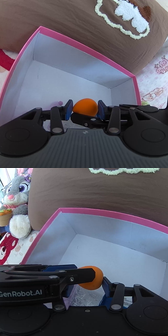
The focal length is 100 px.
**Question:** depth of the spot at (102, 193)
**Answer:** 153mm.

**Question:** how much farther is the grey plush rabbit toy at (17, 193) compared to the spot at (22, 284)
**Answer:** 262mm.

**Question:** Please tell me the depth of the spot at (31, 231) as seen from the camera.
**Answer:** 425mm.

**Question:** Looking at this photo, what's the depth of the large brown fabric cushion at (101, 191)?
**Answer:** 152mm.

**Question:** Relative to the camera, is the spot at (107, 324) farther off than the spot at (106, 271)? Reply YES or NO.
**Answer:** NO.

